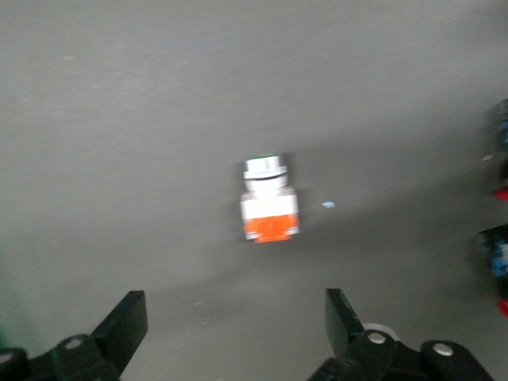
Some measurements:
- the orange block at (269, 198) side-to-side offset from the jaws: Right by 0.8 in.
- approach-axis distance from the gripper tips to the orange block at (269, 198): 2.7 in.
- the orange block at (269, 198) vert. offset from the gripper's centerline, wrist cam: Up by 2.1 in.
